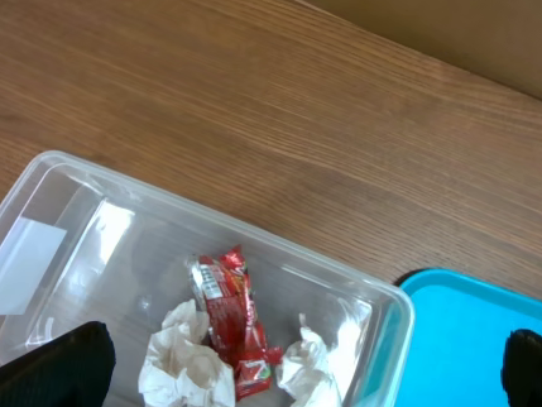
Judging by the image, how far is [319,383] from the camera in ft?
1.04

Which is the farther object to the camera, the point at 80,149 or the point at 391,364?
the point at 80,149

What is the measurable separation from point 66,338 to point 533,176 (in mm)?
452

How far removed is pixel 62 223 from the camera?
391mm

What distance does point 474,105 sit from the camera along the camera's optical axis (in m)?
0.43

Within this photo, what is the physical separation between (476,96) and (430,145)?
0.08 m

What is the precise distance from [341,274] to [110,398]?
24.6 centimetres

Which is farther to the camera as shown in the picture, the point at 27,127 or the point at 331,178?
the point at 27,127

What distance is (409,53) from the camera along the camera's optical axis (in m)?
0.45

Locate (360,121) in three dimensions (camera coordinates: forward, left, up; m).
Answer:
(0.435, -0.097, 0.088)

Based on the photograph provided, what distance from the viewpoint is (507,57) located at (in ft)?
1.30

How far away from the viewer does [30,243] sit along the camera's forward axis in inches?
14.20

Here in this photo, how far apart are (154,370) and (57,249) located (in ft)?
0.53

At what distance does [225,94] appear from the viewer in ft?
1.50

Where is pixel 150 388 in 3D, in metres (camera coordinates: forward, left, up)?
(0.316, 0.089, -0.138)

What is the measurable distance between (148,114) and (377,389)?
355 millimetres

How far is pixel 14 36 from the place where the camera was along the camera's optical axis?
495 mm

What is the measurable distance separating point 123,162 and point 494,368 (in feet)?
1.38

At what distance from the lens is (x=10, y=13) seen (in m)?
0.50

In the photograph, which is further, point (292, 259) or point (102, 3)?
point (102, 3)

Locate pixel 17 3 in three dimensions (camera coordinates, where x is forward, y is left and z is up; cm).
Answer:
(50.5, 29.6, 23.5)

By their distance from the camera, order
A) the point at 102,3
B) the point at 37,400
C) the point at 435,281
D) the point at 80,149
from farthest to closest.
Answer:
the point at 102,3
the point at 80,149
the point at 435,281
the point at 37,400

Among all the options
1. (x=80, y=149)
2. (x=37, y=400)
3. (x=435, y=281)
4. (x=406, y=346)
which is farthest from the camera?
(x=80, y=149)
